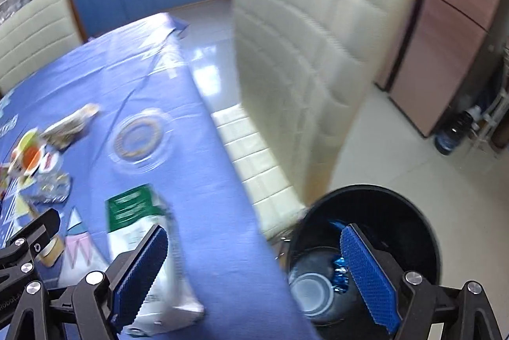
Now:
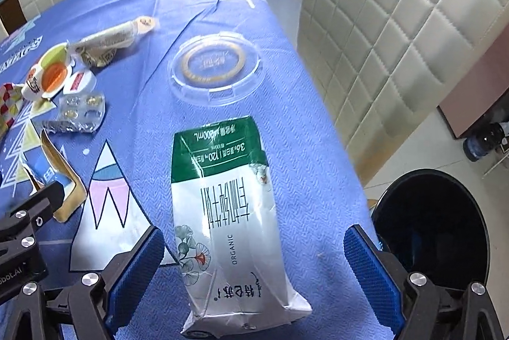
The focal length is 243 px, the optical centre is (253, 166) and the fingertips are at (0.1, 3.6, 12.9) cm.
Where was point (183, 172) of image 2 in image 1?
[114, 225]
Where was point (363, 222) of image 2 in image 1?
[254, 247]
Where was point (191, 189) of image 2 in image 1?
[119, 235]
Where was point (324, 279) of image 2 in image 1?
[222, 292]
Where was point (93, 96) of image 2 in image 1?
[60, 174]
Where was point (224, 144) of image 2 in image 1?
[133, 204]
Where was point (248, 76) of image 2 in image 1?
[162, 146]
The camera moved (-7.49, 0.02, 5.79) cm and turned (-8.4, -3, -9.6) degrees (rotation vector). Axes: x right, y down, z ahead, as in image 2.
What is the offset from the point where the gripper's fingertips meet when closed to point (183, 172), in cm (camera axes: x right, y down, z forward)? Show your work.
Same point in image 1: (114, 225)
Lens distortion: too large to triangulate
Estimated depth ≈ 13.0 cm
Right of the camera = (x - centre x) * depth / focal length = (183 - 253) * 13.0 / 243 = -3.7 cm
Down from the camera = (y - centre y) * depth / focal length = (172 - 166) * 13.0 / 243 = 0.3 cm
From the fingertips = (right, down, depth) - fingertips = (-3.7, 0.3, 13.0) - (0.1, 3.6, 12.9) = (-3.8, -3.3, 0.1) cm
Between the fingers? no
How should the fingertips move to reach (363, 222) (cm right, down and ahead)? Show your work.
Same point in image 1: (254, 247)
Lens distortion: too large to triangulate
Estimated depth ≈ 15.5 cm
Right of the camera ≈ 7.8 cm
Down from the camera ≈ 4.0 cm
From the fingertips = (right, down, depth) - fingertips = (7.8, 4.0, 15.5) - (0.1, 3.6, 12.9) = (7.7, 0.4, 2.6) cm
Between the fingers? no
